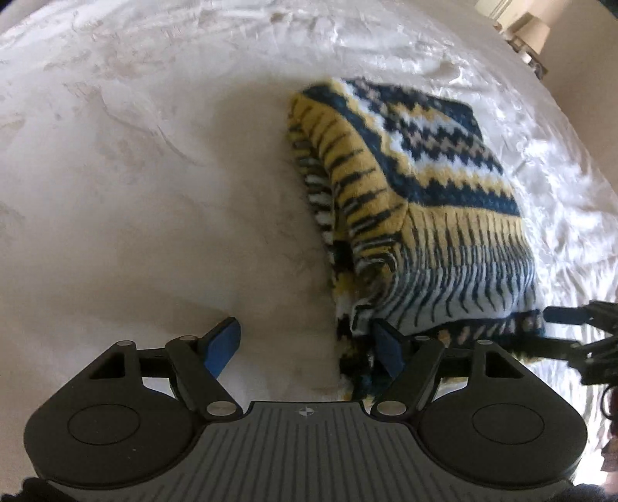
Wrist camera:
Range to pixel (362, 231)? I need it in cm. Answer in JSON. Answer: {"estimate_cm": 14.9}
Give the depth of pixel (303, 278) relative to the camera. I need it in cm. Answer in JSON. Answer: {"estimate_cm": 15.7}
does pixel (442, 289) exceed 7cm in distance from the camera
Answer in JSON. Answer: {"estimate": true}
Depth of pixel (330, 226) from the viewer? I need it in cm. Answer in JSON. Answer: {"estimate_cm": 16.4}
